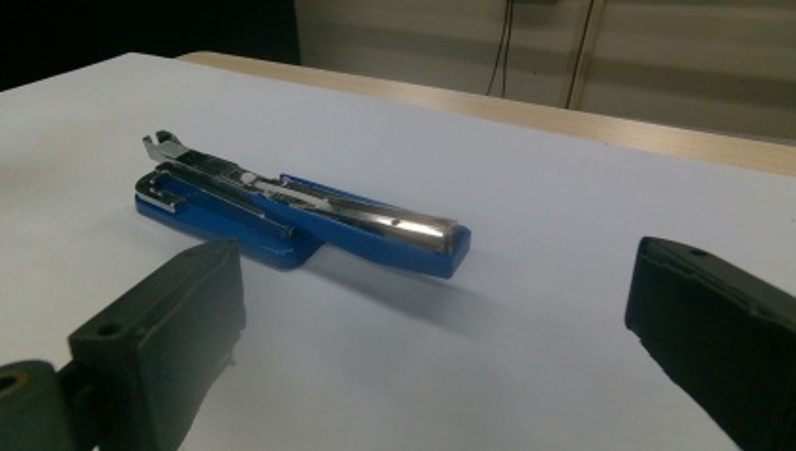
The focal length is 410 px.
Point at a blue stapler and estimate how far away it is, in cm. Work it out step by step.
Location: (286, 215)
Edges: (283, 267), (309, 183)
Size in the image = √((309 − 283)² + (267 − 183)²) = 88 px
True size ≈ 4.6 cm
Distance from the camera = focal length × true size ÷ size in the image = 410 × 4.6 ÷ 88 = 21.4 cm
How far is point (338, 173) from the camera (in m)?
0.284
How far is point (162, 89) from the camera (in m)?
0.429
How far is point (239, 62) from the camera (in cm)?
55.8
